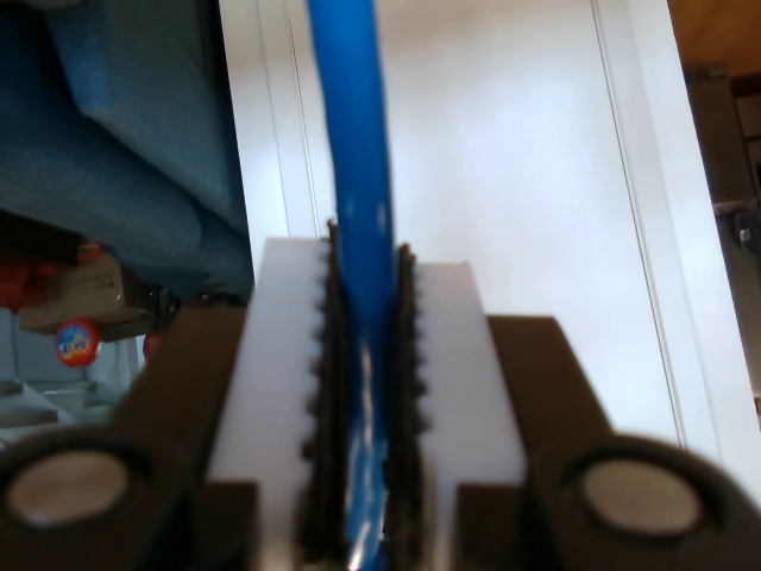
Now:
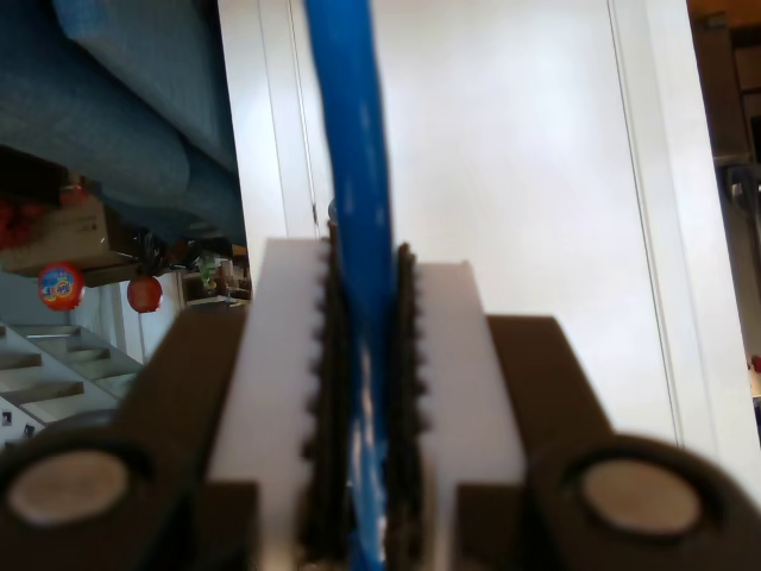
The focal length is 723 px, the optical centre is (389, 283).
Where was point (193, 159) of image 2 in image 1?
[204, 221]
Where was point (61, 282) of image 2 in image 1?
[77, 339]
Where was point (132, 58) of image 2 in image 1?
[144, 130]
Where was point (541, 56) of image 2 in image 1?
[540, 115]
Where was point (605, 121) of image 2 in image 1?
[605, 176]
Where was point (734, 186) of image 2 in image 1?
[742, 231]
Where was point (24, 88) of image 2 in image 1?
[40, 164]
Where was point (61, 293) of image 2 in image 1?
[77, 349]
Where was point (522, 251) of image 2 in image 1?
[527, 304]
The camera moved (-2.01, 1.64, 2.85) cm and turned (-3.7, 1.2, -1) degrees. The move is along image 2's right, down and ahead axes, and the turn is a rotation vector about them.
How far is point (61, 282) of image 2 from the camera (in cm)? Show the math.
Match in image 1: (77, 339)
Lens distortion: small
With the camera's turn undone = (77, 339) rotated by (3.7, -1.2, 1) degrees = (59, 287)
Shift in y = 287 − 282 = 5 px, too small to triangulate
Depth by eye ≈ 347.0 cm
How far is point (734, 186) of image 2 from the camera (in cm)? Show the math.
Match in image 1: (742, 231)
Lens distortion: small
With the camera's turn undone = (742, 231) rotated by (3.7, -1.2, 1) degrees = (727, 191)
Shift in x = 727 − 734 = -7 px, too small to triangulate
Depth by eye ≈ 320.2 cm
